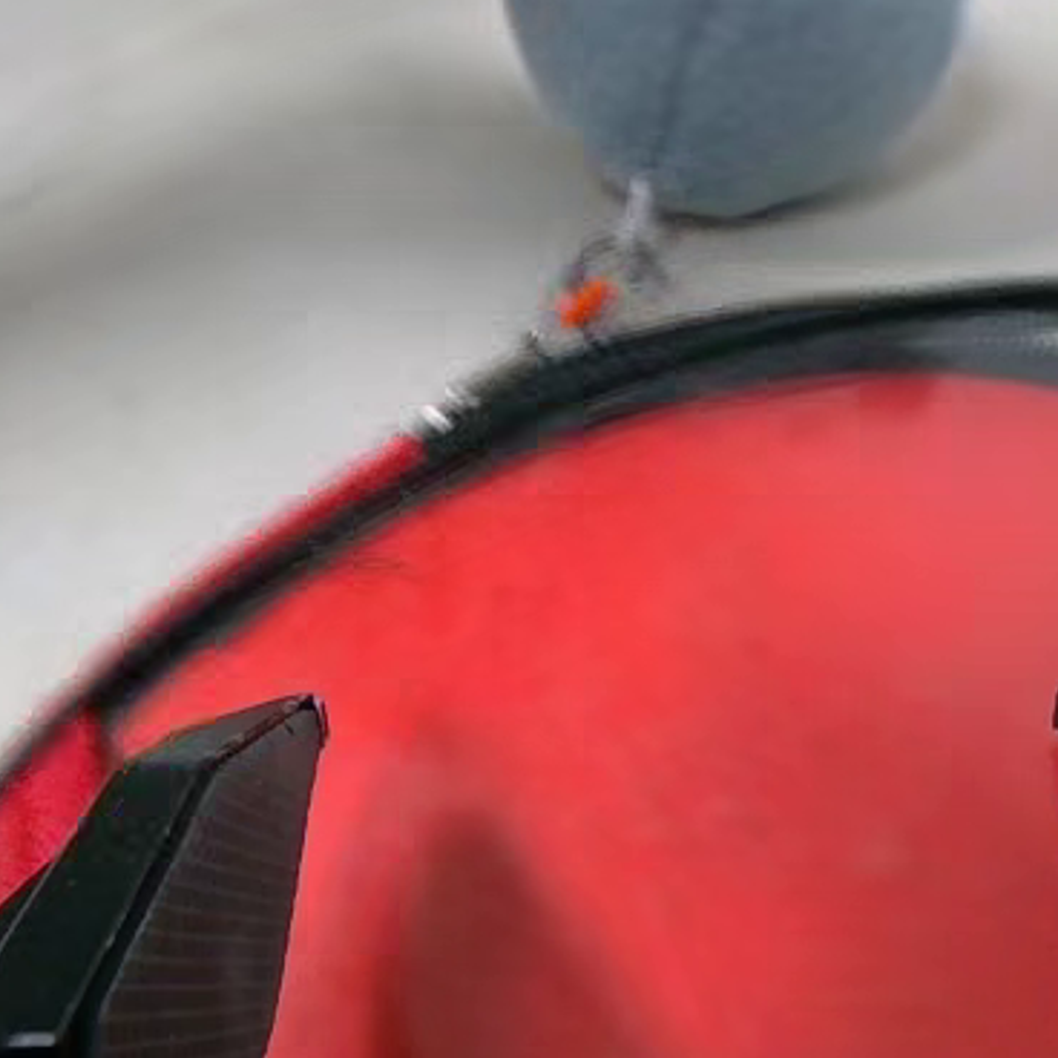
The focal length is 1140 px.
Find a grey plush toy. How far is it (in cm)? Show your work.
Position in the image: (734, 73)
Edges: (536, 80), (938, 80)
Apparent span = 938 - 536 = 402 px
Physical span: about 6.0 cm
Distance = focal length * physical span / apparent span = 1140 * 6.0 / 402 = 17.0 cm
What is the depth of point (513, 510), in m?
0.141
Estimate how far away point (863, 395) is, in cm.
15.1
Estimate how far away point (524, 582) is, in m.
0.134
